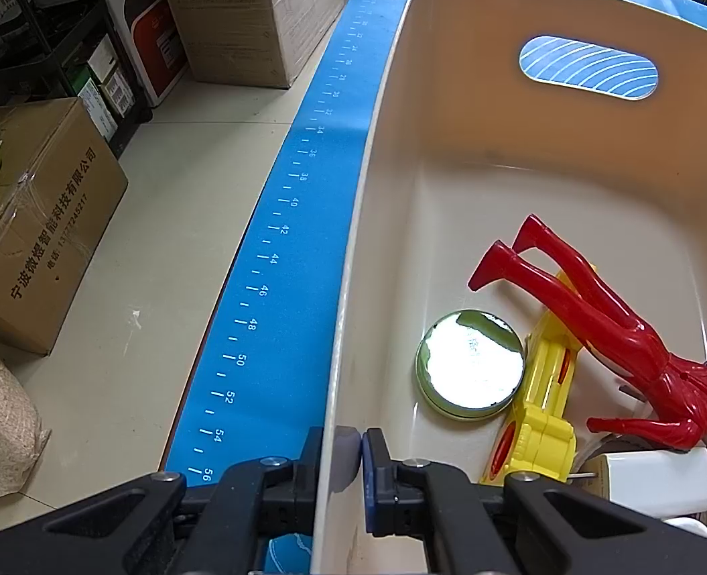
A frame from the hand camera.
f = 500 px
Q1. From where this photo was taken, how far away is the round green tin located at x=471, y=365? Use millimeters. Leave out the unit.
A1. 209

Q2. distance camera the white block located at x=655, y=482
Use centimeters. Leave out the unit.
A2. 15.8

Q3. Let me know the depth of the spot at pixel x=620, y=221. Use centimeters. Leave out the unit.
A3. 26.6

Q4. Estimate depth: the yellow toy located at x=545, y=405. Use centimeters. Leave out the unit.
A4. 18.2

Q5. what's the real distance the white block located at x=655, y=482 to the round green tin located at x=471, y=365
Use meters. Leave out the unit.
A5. 0.094

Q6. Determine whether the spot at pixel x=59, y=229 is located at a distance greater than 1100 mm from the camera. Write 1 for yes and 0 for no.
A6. 0

